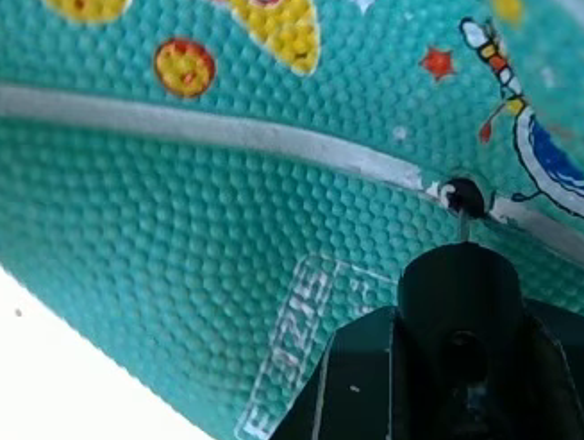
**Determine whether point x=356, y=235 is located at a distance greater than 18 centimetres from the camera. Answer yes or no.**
no

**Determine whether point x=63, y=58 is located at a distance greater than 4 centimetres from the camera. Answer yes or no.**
yes

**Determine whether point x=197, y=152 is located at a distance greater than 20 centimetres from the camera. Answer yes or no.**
no

